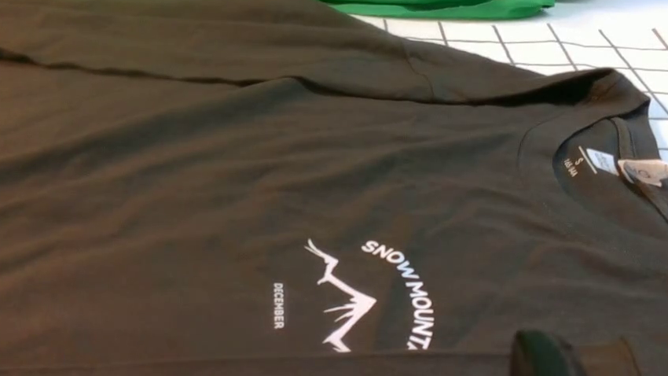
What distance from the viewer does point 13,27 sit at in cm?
51.9

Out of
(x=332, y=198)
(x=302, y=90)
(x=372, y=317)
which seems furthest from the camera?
(x=302, y=90)

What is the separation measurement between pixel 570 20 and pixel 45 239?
0.482 metres

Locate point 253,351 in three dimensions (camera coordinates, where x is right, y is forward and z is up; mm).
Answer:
(-35, 309, -70)

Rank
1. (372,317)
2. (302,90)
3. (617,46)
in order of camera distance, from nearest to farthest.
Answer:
(372,317) < (302,90) < (617,46)

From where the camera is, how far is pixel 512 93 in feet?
1.639

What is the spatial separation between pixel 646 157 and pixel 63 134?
14.06 inches

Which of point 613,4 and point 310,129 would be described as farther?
point 613,4

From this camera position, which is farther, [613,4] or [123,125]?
[613,4]

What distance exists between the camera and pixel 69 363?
0.300 meters

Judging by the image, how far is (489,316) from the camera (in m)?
0.331

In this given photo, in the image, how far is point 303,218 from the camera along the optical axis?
1.260 ft

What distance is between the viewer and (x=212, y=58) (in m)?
0.509

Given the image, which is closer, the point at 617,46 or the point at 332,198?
the point at 332,198

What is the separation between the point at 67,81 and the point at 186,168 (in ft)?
0.417

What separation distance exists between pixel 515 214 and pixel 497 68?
17.0 centimetres

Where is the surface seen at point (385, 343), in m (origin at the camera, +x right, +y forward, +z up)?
(0.023, 0.316, -0.069)

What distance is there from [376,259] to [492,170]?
11.3 cm

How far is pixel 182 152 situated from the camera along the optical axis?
424 millimetres

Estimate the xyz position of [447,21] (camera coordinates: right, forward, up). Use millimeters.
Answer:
(99, 622, 146)

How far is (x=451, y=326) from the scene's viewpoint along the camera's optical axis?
32.5 cm

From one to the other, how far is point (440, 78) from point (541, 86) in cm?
7.2

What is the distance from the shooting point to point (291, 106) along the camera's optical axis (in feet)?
1.569
